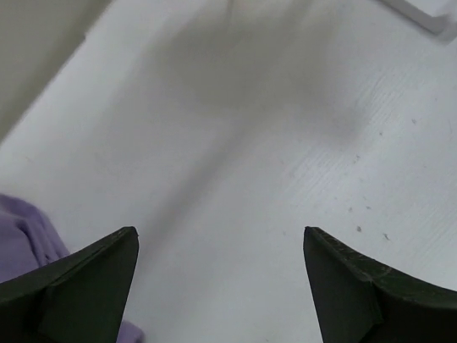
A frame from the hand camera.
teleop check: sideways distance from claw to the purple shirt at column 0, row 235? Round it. Maybe 24 centimetres to the left.
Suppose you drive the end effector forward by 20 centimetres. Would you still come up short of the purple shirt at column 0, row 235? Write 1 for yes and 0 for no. 0
